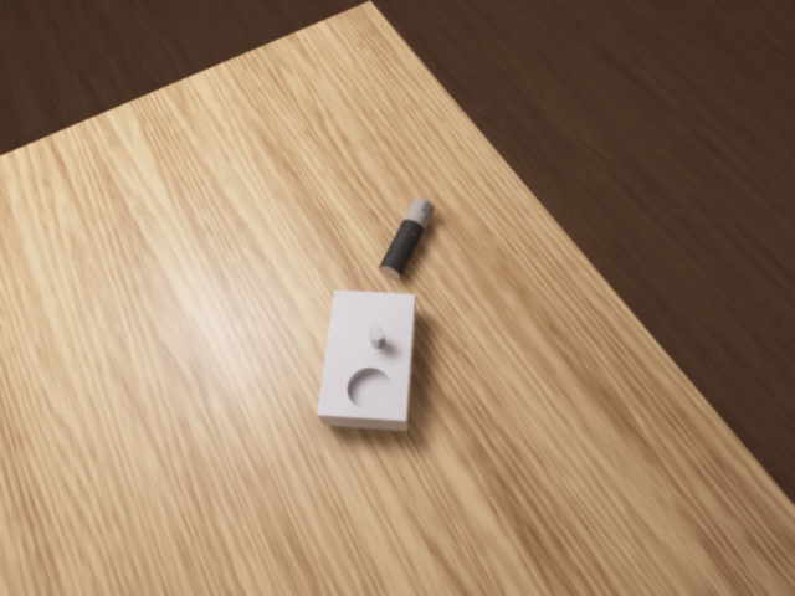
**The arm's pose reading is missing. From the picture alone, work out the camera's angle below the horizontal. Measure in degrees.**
64°.

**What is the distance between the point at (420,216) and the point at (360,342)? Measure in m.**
0.113 m.

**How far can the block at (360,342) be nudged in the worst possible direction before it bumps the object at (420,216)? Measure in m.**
0.022 m.

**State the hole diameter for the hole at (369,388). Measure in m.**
0.028 m.

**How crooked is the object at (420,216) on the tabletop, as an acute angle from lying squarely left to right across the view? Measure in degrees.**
66°.

